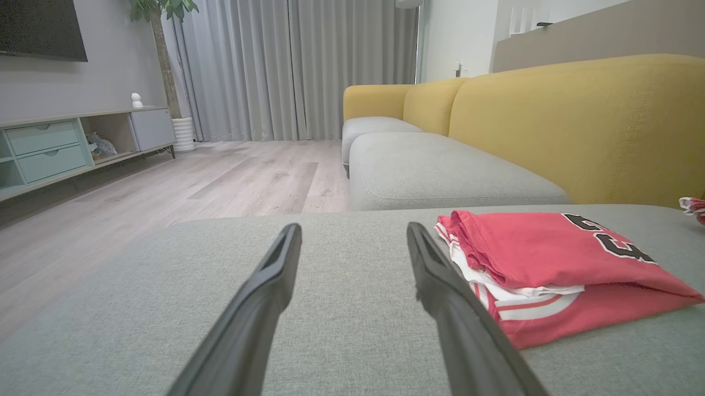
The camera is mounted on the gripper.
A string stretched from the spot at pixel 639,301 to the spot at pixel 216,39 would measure 13.5 feet.
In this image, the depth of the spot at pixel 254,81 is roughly 11.1 feet.
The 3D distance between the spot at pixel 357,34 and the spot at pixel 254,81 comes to 4.6 feet.
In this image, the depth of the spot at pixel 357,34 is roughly 10.5 feet.
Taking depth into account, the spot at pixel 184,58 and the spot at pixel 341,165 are 8.7 feet apart.
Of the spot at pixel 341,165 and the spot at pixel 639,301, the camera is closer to the spot at pixel 639,301.
